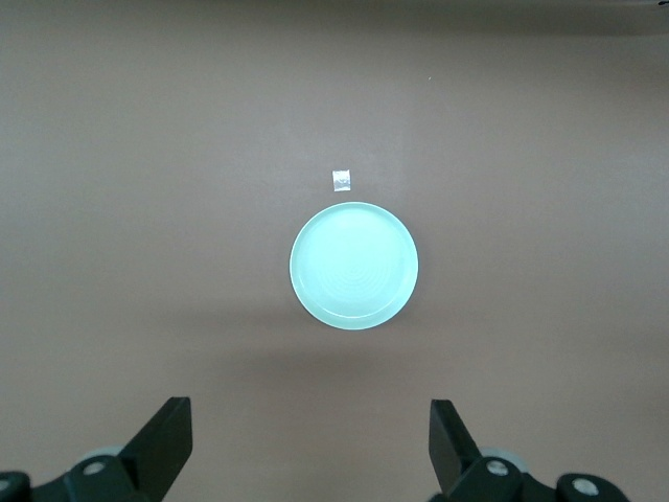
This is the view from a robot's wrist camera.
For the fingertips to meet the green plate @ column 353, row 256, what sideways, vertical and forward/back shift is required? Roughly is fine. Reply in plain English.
0.03 m to the right, 0.02 m up and 0.44 m forward in the gripper frame.
